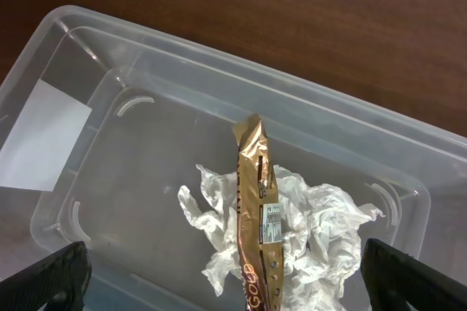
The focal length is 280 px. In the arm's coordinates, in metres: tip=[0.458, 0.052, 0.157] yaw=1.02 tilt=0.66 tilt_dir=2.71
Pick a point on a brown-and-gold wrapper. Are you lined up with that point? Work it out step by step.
Brown-and-gold wrapper: at (259, 216)
Where the gripper would land, going straight down: (239, 232)
Offset right in the image ≈ 0.014 m
Offset up in the image ≈ 0.012 m
Image right, in the arm's axes = (cos(yaw), sin(yaw)) = (cos(1.02), sin(1.02)) = (0.523, 0.852)
Image up, in the arm's axes = (-sin(yaw), cos(yaw)) = (-0.852, 0.523)
Move = offset right * image right + offset up * image up = 0.014 * (0.523, 0.852) + 0.012 * (-0.852, 0.523) = (-0.003, 0.018) m
Goal = tip + move = (0.458, 0.052) + (-0.003, 0.018) = (0.455, 0.070) m
Length of the move = sqrt((-0.003)^2 + 0.018^2) = 0.018 m
Lined up (within 0.02 m)? 0.018 < 0.02, so yes
